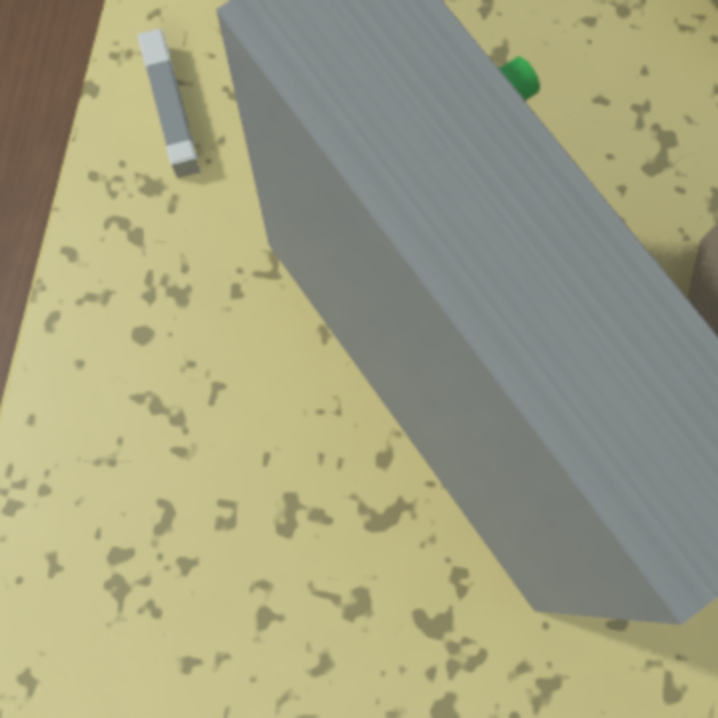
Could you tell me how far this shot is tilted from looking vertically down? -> 14 degrees
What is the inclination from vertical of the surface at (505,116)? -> 90 degrees
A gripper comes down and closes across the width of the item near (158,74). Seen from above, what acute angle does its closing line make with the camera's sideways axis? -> 19 degrees
